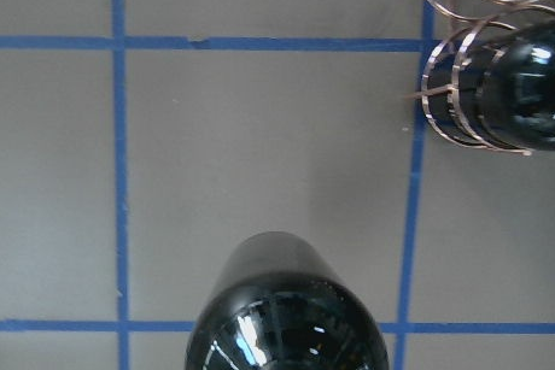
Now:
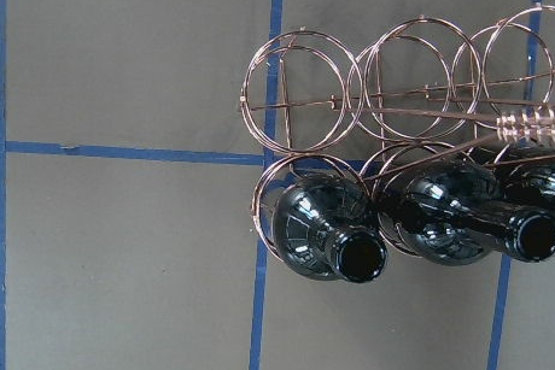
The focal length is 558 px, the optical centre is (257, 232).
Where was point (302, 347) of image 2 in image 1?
[460, 264]
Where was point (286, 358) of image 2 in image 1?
[442, 277]
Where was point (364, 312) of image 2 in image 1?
[532, 222]
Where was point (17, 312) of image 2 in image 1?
[141, 234]
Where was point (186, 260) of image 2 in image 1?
[330, 168]
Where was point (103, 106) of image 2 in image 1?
out of view
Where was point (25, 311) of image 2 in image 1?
[151, 232]
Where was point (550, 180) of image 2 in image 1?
out of view
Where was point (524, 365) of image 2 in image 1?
out of view
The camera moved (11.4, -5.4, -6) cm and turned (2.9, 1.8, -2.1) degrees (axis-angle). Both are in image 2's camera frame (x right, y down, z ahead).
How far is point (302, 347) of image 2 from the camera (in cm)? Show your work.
Match in image 1: (460, 264)
Lens distortion: small
Corrected for the turn = (460, 264) rotated by (-2.9, -1.8, 2.1) degrees = (439, 299)
Shift in x = 439 - 302 = 137 px
Pixels from centre = 439 - 257 = 182 px
Depth = (focal length · move right - pixels from centre · move ahead) / shift = (558 · 11.4 - 182 · (-6)) / 137 = (6361.2 - (-1092)) / 137 = 7453.2 / 137 = 54.4 cm
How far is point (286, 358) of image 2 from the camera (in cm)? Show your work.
Match in image 1: (442, 277)
Lens distortion: small
Corrected for the turn = (442, 277) rotated by (-2.9, -1.8, 2.1) degrees = (421, 311)
Shift in x = 421 - 286 = 135 px
Pixels from centre = 421 - 257 = 164 px
Depth = (focal length · move right - pixels from centre · move ahead) / shift = (558 · 11.4 - 164 · (-6)) / 135 = (6361.2 - (-984)) / 135 = 7345.2 / 135 = 54.4 cm
